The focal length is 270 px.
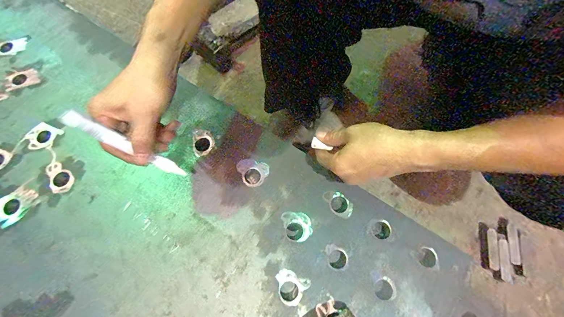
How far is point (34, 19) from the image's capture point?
1.780 ft

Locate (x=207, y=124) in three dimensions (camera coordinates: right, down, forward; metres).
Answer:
(-0.125, -0.057, 0.456)

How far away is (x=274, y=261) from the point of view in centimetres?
37.4

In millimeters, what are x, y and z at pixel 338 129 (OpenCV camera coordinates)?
(72, -37, 345)

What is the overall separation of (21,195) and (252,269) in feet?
1.217

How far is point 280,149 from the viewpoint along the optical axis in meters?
0.434

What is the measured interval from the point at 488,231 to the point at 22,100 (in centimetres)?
89.7

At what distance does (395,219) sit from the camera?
0.391 m

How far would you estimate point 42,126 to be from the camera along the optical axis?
0.449 metres

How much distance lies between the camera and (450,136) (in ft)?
0.889

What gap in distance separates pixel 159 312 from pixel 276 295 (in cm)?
15.3

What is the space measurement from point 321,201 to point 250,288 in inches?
6.18

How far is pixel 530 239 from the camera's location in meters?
0.523

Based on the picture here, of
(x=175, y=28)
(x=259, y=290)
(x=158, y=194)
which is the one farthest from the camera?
(x=158, y=194)

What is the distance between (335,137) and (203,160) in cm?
21.5

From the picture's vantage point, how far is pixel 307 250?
1.251 feet

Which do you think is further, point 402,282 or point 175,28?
point 402,282

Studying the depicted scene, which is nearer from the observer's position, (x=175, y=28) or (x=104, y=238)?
(x=175, y=28)

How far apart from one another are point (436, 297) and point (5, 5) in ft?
3.092

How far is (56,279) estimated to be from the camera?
0.366m

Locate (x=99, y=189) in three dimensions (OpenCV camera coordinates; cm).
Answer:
(-28.1, 4.7, 41.4)

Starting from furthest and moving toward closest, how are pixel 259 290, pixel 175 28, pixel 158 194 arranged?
pixel 158 194 → pixel 259 290 → pixel 175 28

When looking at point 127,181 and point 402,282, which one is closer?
point 402,282
